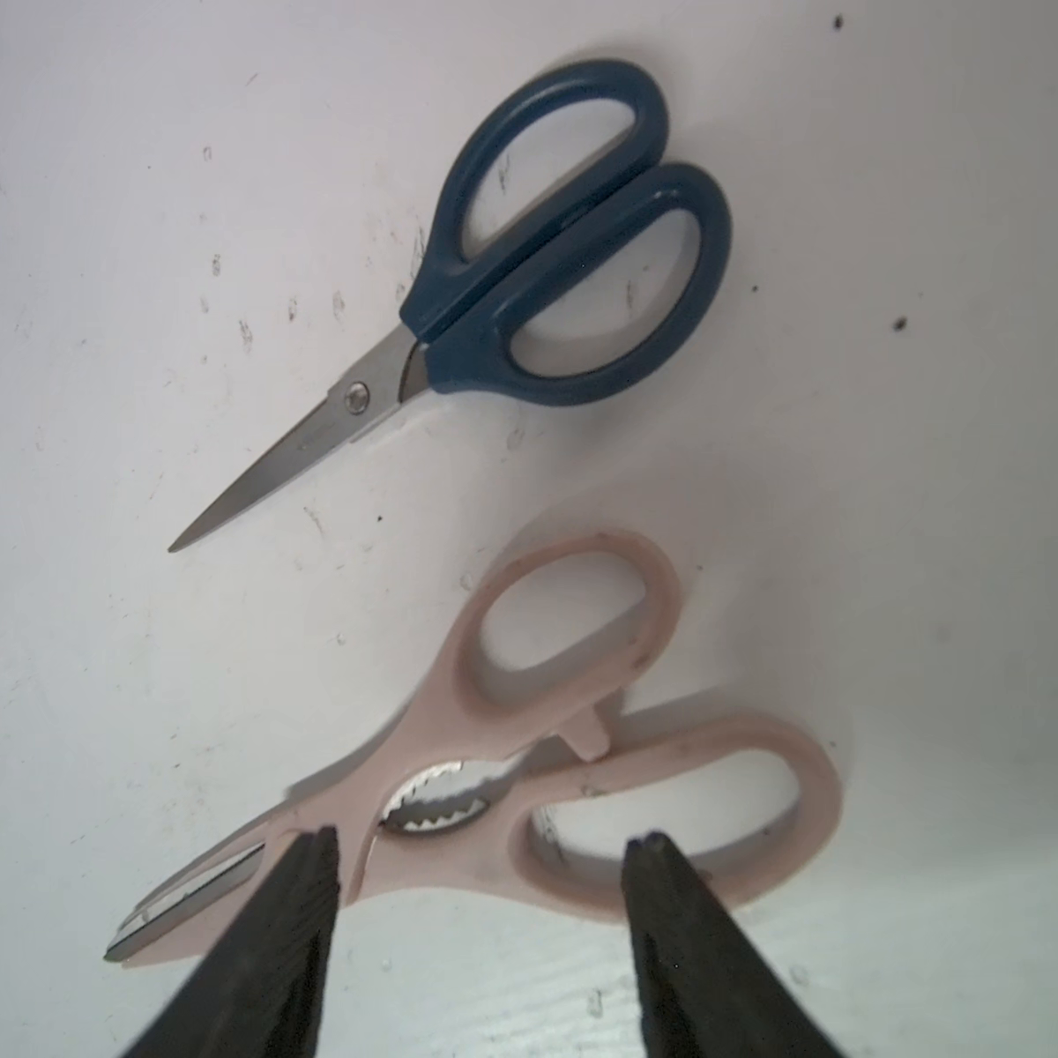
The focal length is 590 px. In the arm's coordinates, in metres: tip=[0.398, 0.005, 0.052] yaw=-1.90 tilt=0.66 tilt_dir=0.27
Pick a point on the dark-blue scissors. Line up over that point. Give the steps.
Dark-blue scissors: at (475, 299)
Going straight down, the gripper lands at: (542, 788)
Error right in the picture ≈ -0.014 m
Error up in the picture ≈ 0.102 m
Picture right, in the arm's axes = (cos(yaw), sin(yaw)) = (cos(-1.90), sin(-1.90)) = (-0.323, -0.946)
Picture up, in the arm's axes = (-sin(yaw), cos(yaw)) = (0.946, -0.323)
Move = error right × picture right + error up × picture up = -0.014 × (-0.323, -0.946) + 0.102 × (0.946, -0.323) = (0.101, -0.020) m
New position = tip + move = (0.398, 0.005) + (0.101, -0.020) = (0.499, -0.015) m
Distance to move = √(0.101² + (-0.020)²) = 0.103 m
Already lined up (within 0.02 m)? 0.103 ≥ 0.02, so no
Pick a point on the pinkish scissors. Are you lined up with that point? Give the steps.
Pinkish scissors: at (464, 850)
Going straight down, the gripper lands at: (542, 788)
Error right in the picture ≈ -0.020 m
Error up in the picture ≈ -0.016 m
Picture right, in the arm's axes = (cos(yaw), sin(yaw)) = (cos(-1.90), sin(-1.90)) = (-0.323, -0.946)
Picture up, in the arm's axes = (-sin(yaw), cos(yaw)) = (0.946, -0.323)
Move = error right × picture right + error up × picture up = -0.020 × (-0.323, -0.946) + (-0.016) × (0.946, -0.323) = (-0.009, 0.024) m
New position = tip + move = (0.398, 0.005) + (-0.009, 0.024) = (0.389, 0.029) m
Distance to move = √((-0.009)² + 0.024²) = 0.026 m
Lined up (within 0.02 m)? 0.026 ≥ 0.02, so no
